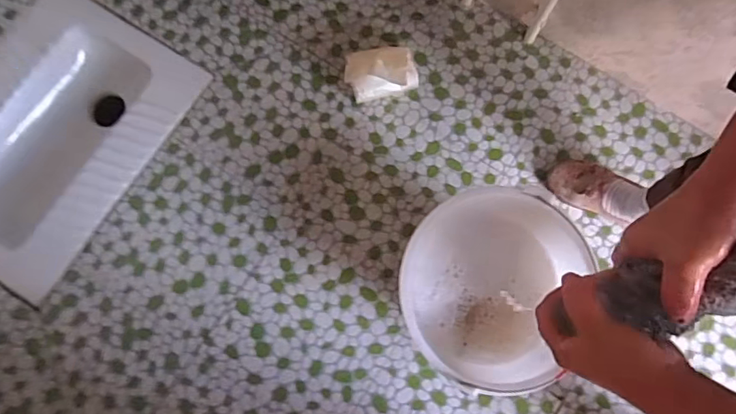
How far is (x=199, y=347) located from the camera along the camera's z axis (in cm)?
96.8

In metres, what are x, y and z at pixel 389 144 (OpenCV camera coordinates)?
(0.043, -0.126, 1.043)

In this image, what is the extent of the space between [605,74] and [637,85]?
0.218ft

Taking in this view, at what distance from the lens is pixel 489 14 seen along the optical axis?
109.3 centimetres

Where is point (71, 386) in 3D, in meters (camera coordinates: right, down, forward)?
(-0.533, 0.323, 0.965)

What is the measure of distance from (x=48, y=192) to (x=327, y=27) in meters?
0.662

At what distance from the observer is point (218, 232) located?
3.323 ft

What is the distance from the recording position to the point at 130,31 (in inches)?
42.88

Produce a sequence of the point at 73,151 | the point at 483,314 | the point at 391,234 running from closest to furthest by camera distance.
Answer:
the point at 483,314 < the point at 391,234 < the point at 73,151

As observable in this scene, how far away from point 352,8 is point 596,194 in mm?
625

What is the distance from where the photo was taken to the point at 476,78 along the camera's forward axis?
1.066 m

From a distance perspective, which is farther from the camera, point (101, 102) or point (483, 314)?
point (101, 102)

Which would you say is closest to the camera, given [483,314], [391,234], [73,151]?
[483,314]

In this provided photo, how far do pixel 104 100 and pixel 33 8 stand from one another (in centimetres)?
22.2

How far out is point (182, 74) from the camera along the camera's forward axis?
1.081m

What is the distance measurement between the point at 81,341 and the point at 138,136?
1.309 ft

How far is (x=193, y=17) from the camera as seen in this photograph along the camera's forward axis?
3.591 ft

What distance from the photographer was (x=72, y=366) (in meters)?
0.971

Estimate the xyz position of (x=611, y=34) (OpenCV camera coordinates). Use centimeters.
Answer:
(46.0, -32.6, 96.5)

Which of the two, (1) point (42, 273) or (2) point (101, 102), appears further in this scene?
(2) point (101, 102)

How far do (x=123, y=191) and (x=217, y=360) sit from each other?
37.3 cm

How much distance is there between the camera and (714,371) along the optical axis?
0.958m

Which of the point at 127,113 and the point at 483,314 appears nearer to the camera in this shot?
the point at 483,314
